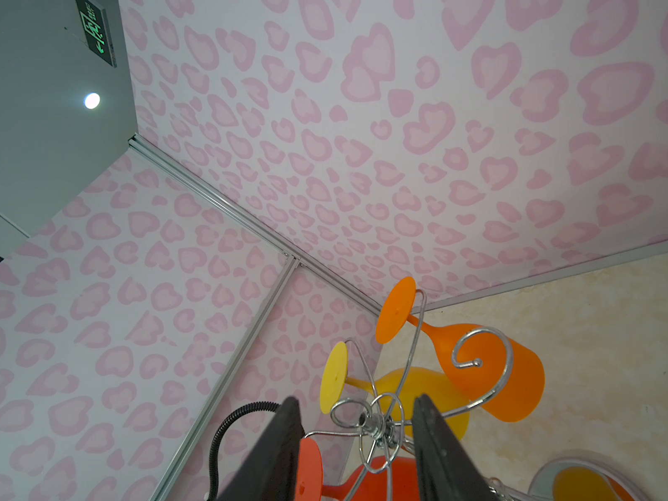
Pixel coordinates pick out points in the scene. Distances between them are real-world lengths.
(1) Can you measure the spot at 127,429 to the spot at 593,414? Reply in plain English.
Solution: Straight-line distance, the spot at 127,429 to the spot at 593,414: 35.7 inches.
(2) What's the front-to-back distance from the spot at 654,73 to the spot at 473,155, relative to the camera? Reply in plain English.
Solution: Measured from the camera, the spot at 473,155 sits behind the spot at 654,73 by 6.5 inches.
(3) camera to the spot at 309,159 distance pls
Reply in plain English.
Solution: From the lens, the spot at 309,159 is about 25.1 inches away.
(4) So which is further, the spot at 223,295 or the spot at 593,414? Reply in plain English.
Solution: For the spot at 223,295 versus the spot at 593,414, the deeper object is the spot at 223,295.
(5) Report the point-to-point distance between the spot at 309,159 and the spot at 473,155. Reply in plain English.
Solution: Between the spot at 309,159 and the spot at 473,155, the distance is 13.5 inches.
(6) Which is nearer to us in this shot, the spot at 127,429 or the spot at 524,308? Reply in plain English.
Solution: The nearer to the camera, of the spot at 127,429 and the spot at 524,308, is the spot at 524,308.
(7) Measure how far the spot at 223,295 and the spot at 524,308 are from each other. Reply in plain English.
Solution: The segment joining the spot at 223,295 and the spot at 524,308 has a length of 30.2 inches.
